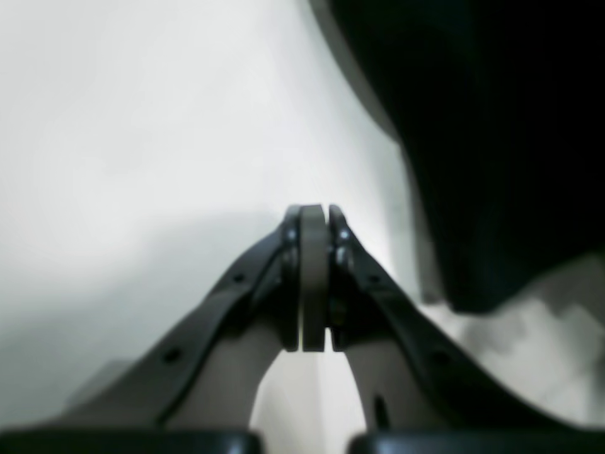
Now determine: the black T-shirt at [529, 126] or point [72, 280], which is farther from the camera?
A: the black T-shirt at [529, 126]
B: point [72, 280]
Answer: A
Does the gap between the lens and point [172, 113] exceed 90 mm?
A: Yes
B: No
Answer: A
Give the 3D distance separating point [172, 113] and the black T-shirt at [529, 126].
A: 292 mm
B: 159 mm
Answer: B
